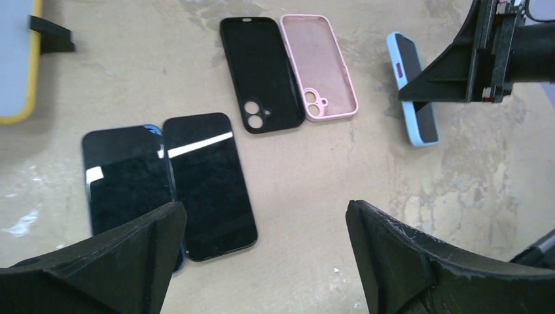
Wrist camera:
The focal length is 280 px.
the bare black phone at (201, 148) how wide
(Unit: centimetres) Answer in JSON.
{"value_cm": 6.7}

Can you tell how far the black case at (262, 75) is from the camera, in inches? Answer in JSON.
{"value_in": 13.3}

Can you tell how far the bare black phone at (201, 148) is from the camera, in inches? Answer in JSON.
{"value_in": 11.4}

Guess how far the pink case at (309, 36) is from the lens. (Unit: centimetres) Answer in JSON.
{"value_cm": 37.9}

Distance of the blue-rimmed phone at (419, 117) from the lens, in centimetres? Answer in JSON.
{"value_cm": 35.4}

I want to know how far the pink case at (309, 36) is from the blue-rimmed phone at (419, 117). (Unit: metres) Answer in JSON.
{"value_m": 0.179}

